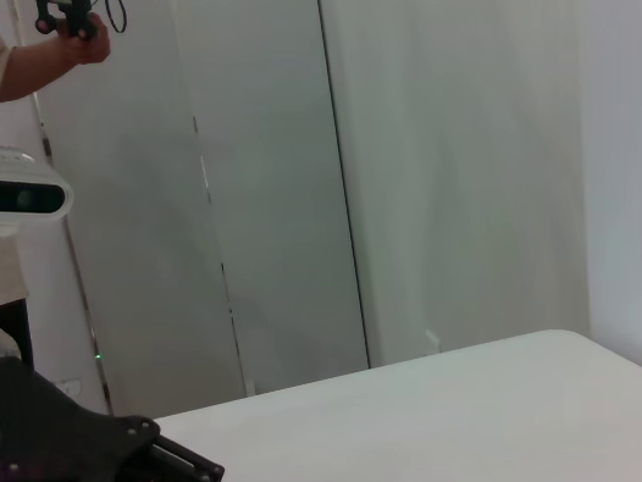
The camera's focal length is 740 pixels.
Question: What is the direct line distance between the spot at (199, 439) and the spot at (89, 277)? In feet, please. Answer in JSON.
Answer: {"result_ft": 5.2}

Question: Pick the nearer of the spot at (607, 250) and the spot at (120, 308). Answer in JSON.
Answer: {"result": "spot at (607, 250)"}

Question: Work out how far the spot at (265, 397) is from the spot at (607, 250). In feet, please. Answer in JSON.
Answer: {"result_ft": 1.2}

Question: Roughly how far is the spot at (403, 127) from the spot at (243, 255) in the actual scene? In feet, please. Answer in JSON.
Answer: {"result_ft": 2.7}

